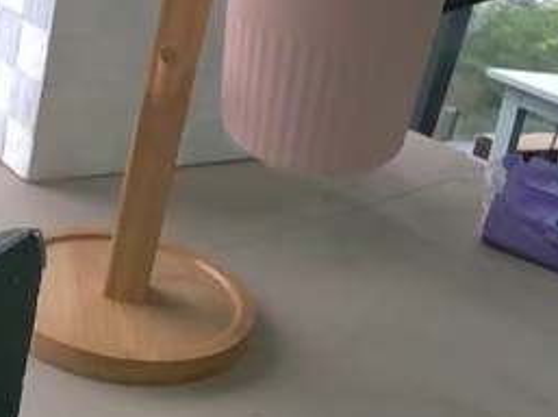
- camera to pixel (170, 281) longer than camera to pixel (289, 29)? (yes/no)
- yes
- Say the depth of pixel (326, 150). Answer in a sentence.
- I'd say 0.349 m.
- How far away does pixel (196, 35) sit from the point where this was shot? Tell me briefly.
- Approximately 0.342 m.
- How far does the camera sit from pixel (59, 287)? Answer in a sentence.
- I'd estimate 0.389 m.
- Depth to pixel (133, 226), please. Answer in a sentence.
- I'd say 0.381 m.
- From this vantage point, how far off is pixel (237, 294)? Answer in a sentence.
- I'd estimate 0.418 m.
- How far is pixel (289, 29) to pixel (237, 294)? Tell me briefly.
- ~0.148 m
